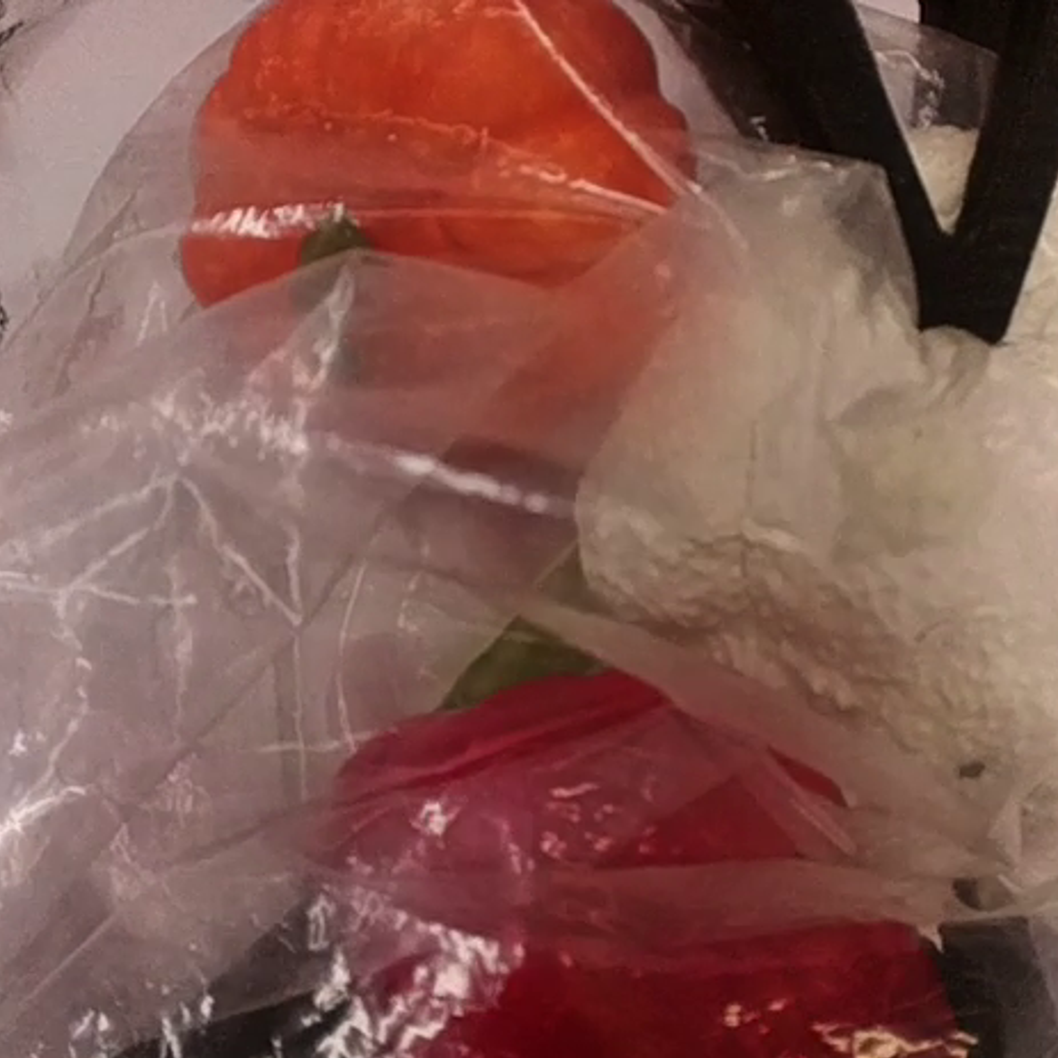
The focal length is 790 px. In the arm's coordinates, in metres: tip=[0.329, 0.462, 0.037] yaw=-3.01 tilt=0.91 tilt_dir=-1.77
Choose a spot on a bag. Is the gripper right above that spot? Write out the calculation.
Bag: at (215, 526)
Spot straight below the gripper: (599, 930)
Error right in the picture ≈ -0.061 m
Error up in the picture ≈ 0.056 m
Picture right, in the arm's axes = (cos(yaw), sin(yaw)) = (cos(-3.01), sin(-3.01)) = (-0.991, -0.131)
Picture up, in the arm's axes = (-sin(yaw), cos(yaw)) = (0.131, -0.991)
Move = error right * picture right + error up * picture up = -0.061 * (-0.991, -0.131) + 0.056 * (0.131, -0.991) = (0.068, -0.048) m
Goal = tip + move = (0.329, 0.462) + (0.068, -0.048) = (0.397, 0.414) m
Length of the move = sqrt(0.068^2 + (-0.048)^2) = 0.083 m
Lined up (within 0.02 m)? 0.083 >= 0.02, so no
